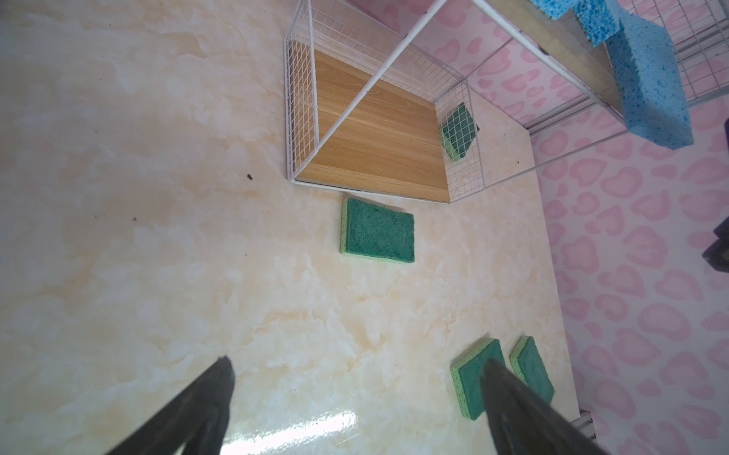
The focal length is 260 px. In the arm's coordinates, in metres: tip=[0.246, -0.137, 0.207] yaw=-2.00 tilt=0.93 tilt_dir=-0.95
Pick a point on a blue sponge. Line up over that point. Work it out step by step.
Blue sponge: pixel (641, 46)
Going straight down, the gripper lands at: (246, 333)
Error right in the image ≈ 0.250 m
Error up in the image ≈ 0.232 m
Image right, in the arm's axes = (cos(yaw), sin(yaw)) = (cos(-2.00), sin(-2.00)) = (-0.416, -0.909)
Image up, in the arm's axes = (-sin(yaw), cos(yaw)) = (0.909, -0.416)
Move = error right × image right + error up × image up = 0.250 × (-0.416, -0.909) + 0.232 × (0.909, -0.416) = (0.107, -0.324) m
New position = tip + move = (0.246, -0.137) + (0.107, -0.324) = (0.353, -0.461) m
Length of the move = √(0.107² + (-0.324)²) = 0.341 m
Lined up before the move (within 0.02 m)? 0.341 ≥ 0.02, so no
